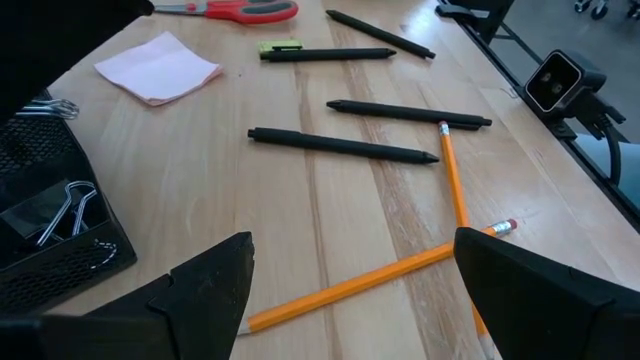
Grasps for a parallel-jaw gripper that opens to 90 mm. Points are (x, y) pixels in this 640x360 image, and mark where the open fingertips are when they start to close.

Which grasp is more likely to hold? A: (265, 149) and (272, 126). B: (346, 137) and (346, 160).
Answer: B

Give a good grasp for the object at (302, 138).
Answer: [[345, 163], [346, 134]]

